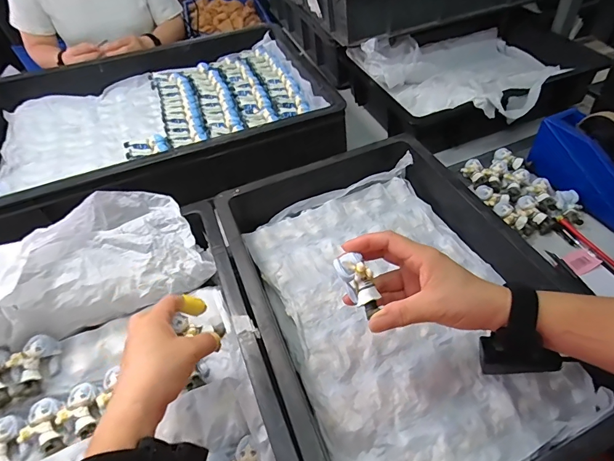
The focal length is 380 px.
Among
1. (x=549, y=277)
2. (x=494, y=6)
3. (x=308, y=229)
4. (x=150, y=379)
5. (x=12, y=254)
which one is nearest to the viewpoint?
(x=150, y=379)

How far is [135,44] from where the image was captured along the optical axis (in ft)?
3.33

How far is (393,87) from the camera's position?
30.28 inches

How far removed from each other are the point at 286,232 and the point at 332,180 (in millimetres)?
112

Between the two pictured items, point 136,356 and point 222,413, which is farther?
point 222,413

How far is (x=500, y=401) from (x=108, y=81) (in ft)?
2.89

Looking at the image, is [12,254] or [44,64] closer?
[12,254]

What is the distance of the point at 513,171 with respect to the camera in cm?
58.4

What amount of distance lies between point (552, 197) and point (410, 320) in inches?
14.72

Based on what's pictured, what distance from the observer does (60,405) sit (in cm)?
43.8

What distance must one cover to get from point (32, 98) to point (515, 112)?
90.1 centimetres

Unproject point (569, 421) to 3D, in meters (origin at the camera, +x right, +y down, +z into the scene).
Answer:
(0.248, 0.181, 0.336)

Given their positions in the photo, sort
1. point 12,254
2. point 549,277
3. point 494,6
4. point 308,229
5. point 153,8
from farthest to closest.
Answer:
point 153,8 → point 494,6 → point 308,229 → point 12,254 → point 549,277

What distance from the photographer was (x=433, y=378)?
15.27 inches

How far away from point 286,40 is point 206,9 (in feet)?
5.34

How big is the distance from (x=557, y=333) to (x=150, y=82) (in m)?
0.84

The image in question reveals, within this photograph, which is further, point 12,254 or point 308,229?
point 308,229

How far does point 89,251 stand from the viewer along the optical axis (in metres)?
0.49

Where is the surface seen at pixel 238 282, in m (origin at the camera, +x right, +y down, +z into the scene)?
(-0.073, 0.058, 0.433)

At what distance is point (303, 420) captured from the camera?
0.33 meters

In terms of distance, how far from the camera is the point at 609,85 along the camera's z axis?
1.717ft

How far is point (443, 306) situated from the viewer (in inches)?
12.16

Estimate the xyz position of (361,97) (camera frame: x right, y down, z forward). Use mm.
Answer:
(116, -276, 782)
